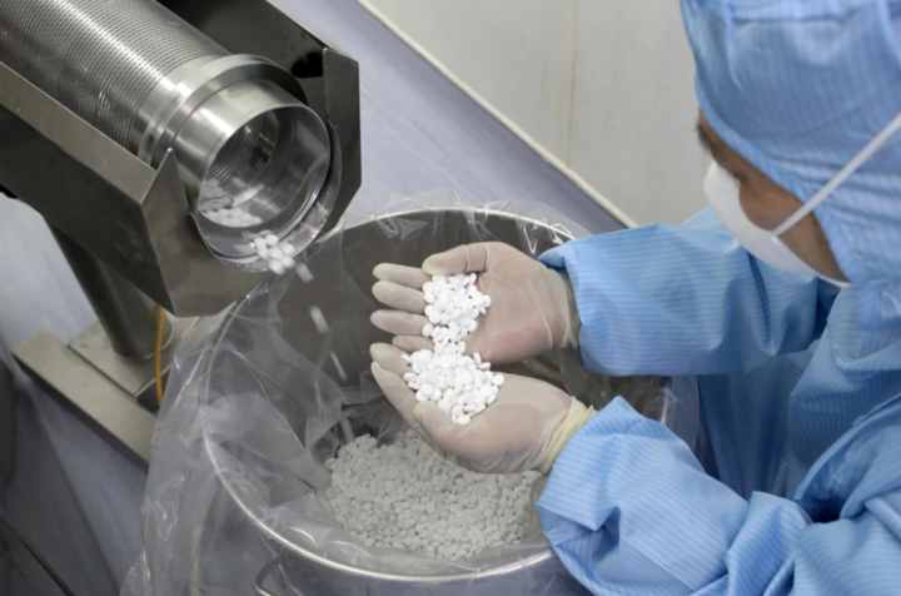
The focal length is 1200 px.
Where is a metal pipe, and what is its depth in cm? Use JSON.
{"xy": [114, 302], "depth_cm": 130.3}
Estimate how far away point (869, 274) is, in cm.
82.9
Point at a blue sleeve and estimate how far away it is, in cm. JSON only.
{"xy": [686, 302], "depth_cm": 106.9}
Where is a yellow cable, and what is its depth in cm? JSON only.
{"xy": [159, 353], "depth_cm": 135.2}
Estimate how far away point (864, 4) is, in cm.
73.4
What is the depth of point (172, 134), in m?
0.883
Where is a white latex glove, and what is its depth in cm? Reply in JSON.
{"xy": [491, 431], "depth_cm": 101.7}
